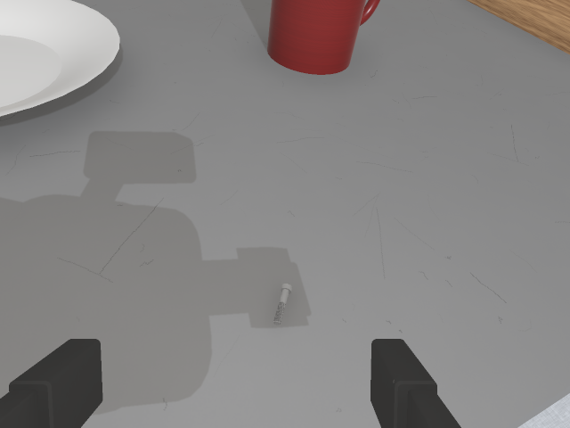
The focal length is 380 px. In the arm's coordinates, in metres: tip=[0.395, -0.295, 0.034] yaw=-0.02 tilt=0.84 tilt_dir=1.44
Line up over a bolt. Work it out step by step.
Bolt: at (282, 302)
Spot straight below the gripper: (232, 417)
Gap right in the picture ≈ 0.017 m
Gap up in the picture ≈ 0.043 m
Picture right, in the arm's axes = (cos(yaw), sin(yaw)) = (cos(-0.02), sin(-0.02)) = (1.000, -0.020)
Picture up, in the arm's axes = (-sin(yaw), cos(yaw)) = (0.020, 1.000)
Move = gap right * picture right + gap up * picture up = 0.017 * (1.000, -0.020) + 0.043 * (0.020, 1.000) = (0.018, 0.043) m
Target = tip + move = (0.395, -0.295) + (0.018, 0.043) = (0.413, -0.252) m
Distance to move = sqrt(0.018^2 + 0.043^2) = 0.047 m
Lined up before moving (within 0.02 m)? 0.047 >= 0.02, so no
